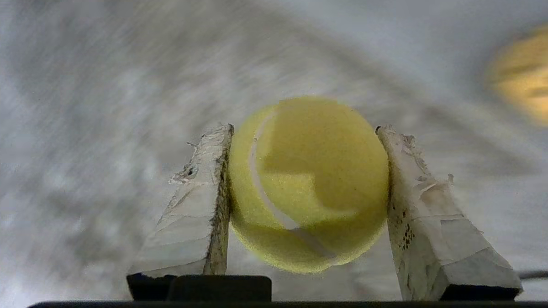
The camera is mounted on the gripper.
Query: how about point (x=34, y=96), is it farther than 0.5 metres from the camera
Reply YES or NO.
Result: NO
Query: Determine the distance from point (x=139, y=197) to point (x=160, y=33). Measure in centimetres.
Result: approx. 21.3 centimetres
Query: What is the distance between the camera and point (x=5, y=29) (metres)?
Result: approx. 0.312 metres
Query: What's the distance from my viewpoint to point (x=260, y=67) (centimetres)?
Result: approx. 26.2 centimetres
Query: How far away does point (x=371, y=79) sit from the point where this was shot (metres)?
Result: approx. 0.245 metres
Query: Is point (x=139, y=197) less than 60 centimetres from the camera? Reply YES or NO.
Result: YES
